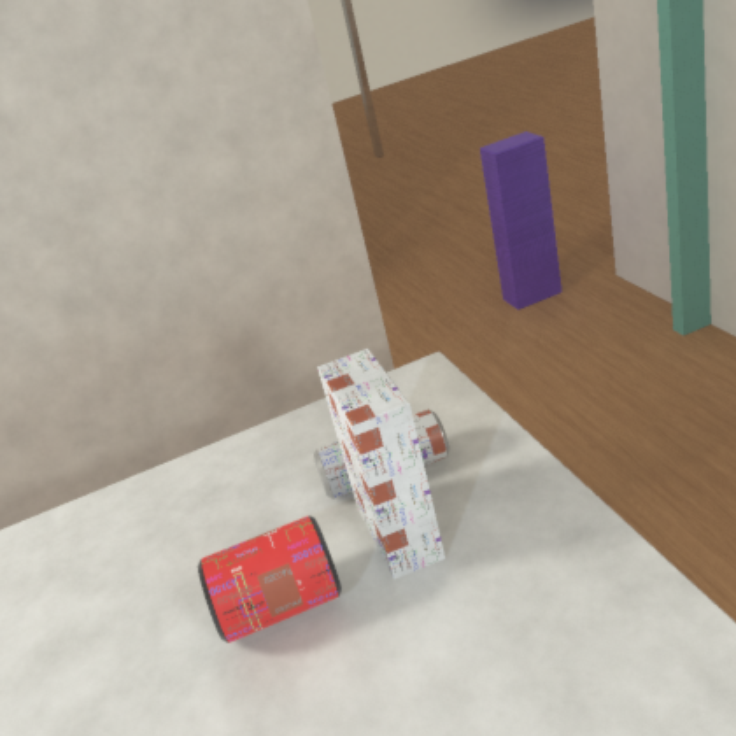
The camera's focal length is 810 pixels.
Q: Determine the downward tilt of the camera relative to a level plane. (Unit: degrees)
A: ~32°
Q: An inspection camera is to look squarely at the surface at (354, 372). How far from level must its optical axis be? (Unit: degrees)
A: ~90°
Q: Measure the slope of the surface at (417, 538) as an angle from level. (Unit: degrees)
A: ~90°
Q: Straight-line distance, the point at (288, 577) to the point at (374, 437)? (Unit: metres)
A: ~0.141 metres
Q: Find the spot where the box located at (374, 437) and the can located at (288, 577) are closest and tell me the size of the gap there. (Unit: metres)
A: ~0.047 metres
